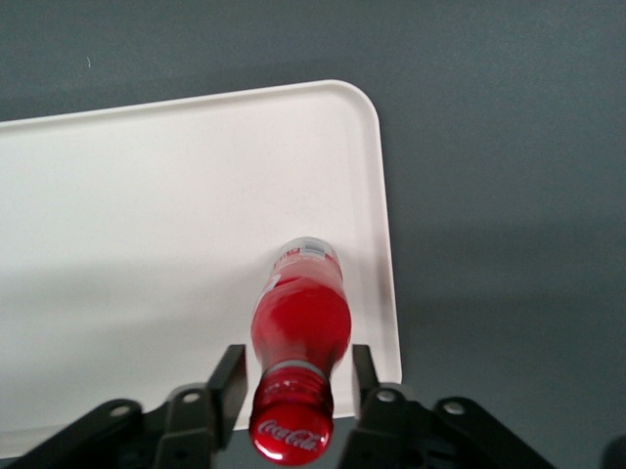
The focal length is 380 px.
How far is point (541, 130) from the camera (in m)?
0.286
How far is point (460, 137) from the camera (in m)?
0.286
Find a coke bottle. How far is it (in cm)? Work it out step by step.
Location: (301, 318)
Opposite edges: (252, 342), (341, 359)
Size in pixels = sqrt((341 - 252)^2 + (359 - 342)^2) = 91 px
Actual size: about 3.9 cm
Depth = focal length * actual size / size in pixels = 380 * 3.9 / 91 = 16.3 cm
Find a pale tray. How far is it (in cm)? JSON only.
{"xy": [147, 195], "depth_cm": 28.6}
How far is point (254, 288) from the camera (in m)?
0.302
